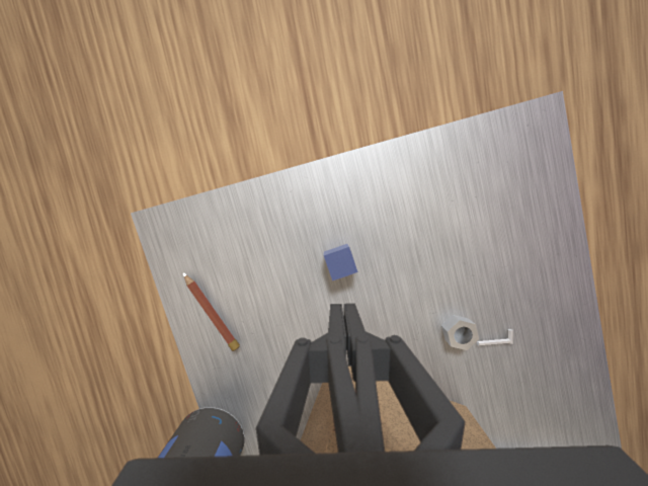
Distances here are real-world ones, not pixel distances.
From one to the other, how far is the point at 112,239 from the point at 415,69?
0.312 m

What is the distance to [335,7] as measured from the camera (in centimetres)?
23.0

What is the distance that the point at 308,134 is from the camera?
0.794 ft

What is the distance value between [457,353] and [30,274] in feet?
1.351

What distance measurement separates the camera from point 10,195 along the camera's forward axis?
0.821 feet

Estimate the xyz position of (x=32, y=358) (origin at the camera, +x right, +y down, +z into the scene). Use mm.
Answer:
(-286, 114, 268)

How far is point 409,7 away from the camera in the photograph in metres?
0.230

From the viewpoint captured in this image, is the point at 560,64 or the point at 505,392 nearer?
the point at 560,64

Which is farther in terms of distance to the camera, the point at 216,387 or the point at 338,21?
the point at 216,387

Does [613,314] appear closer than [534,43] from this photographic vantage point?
No

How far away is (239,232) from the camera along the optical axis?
0.821ft

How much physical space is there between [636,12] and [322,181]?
0.974ft

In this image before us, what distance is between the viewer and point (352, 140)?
242 mm

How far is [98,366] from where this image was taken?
269mm

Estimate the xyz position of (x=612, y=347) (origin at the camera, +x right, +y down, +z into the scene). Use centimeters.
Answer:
(27.7, 10.1, 26.3)

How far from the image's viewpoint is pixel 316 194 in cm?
24.6

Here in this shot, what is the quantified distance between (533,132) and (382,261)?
0.565 feet
